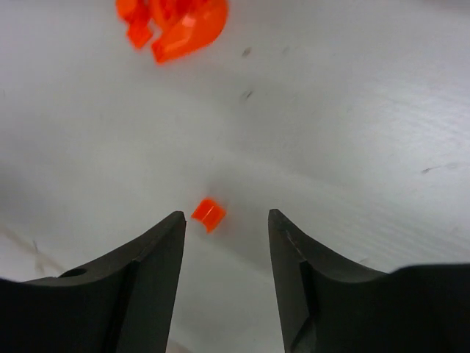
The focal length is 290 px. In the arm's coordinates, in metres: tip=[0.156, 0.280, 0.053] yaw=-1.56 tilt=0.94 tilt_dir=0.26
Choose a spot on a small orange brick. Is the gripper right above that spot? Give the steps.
Small orange brick: at (208, 215)
Spot straight below the gripper: (246, 210)
Error right in the image ≈ -0.023 m
Error up in the image ≈ -0.003 m
Image right, in the arm's axes = (cos(yaw), sin(yaw)) = (cos(-1.56), sin(-1.56)) = (0.011, -1.000)
Image up, in the arm's axes = (-sin(yaw), cos(yaw)) = (1.000, 0.011)
Move = error right × image right + error up × image up = -0.023 × (0.011, -1.000) + (-0.003) × (1.000, 0.011) = (-0.003, 0.023) m
Goal = tip + move = (0.156, 0.280) + (-0.003, 0.023) = (0.153, 0.303) m
Distance to move = √((-0.003)² + 0.023²) = 0.023 m
Lined up (within 0.02 m)? 0.023 ≥ 0.02, so no
